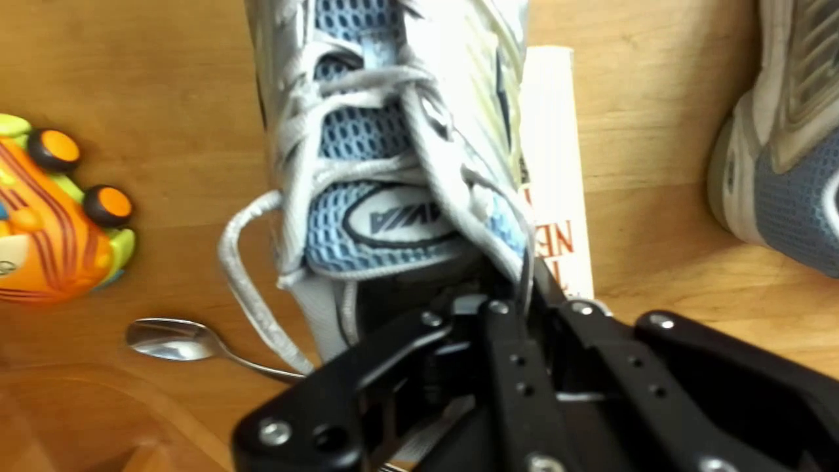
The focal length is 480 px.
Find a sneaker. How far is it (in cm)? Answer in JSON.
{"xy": [773, 171], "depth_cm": 26.0}
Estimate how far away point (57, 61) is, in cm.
28.8
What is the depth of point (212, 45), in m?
0.283
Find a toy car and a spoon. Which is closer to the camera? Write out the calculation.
Toy car: at (65, 240), depth ≈ 28.7 cm
Spoon: at (167, 338), depth ≈ 35.4 cm
Comparison: 28.7 < 35.4
Answer: toy car
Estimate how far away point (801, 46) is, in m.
0.240
